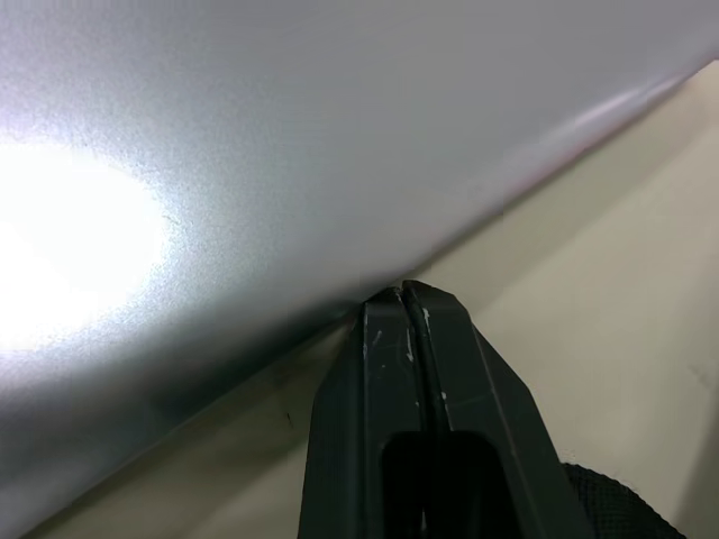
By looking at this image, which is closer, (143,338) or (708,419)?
(143,338)

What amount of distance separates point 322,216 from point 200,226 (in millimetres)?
20

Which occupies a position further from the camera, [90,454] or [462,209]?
[462,209]

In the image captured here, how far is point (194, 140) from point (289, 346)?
0.038 metres

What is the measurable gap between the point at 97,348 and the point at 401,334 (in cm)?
4.6

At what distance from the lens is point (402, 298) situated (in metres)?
0.078

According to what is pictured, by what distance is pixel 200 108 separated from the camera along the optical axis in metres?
0.073

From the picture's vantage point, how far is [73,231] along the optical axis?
0.065 metres

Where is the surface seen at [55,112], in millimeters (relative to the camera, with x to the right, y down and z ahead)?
(-47, -24, 67)

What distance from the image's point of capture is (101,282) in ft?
0.214

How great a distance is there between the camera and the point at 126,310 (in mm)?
66

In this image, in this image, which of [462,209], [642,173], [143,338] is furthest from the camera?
[642,173]

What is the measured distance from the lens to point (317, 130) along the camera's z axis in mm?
78

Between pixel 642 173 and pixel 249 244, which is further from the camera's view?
pixel 642 173

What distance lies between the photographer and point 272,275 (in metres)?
0.073

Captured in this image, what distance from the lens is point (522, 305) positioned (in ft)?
0.353

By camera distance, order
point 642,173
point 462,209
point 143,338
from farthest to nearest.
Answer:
point 642,173
point 462,209
point 143,338

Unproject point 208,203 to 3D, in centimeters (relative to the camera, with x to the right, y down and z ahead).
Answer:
(-2.4, -1.0, 7.1)

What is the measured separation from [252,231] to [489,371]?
43mm

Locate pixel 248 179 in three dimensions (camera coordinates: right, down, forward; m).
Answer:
(-0.018, -0.015, 0.073)

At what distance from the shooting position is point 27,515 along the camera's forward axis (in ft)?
0.216

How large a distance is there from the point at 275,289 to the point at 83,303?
1.11 inches
